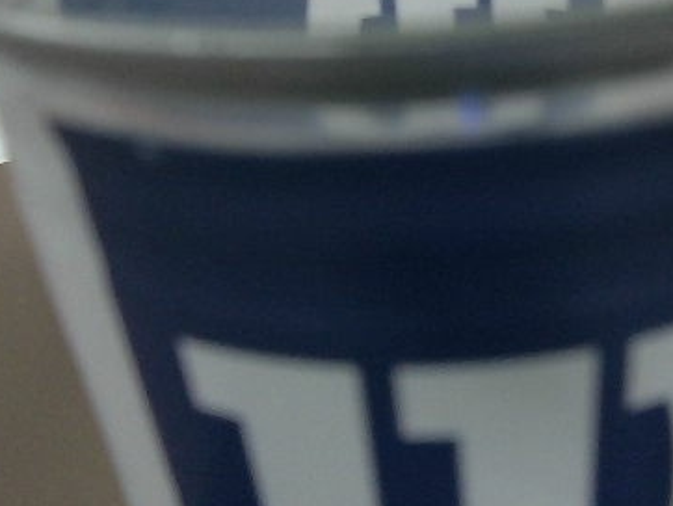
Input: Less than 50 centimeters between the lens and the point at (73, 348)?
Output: Yes.
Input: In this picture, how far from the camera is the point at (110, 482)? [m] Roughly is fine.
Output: I'd say 0.32 meters.
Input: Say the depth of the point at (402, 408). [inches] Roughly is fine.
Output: The camera is 6 inches from the point at (402, 408).
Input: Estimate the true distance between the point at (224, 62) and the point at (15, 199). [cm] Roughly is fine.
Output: About 40 centimeters, straight-line.
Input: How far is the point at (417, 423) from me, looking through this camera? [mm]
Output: Depth: 146 millimeters.
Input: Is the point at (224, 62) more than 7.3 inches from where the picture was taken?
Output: No.
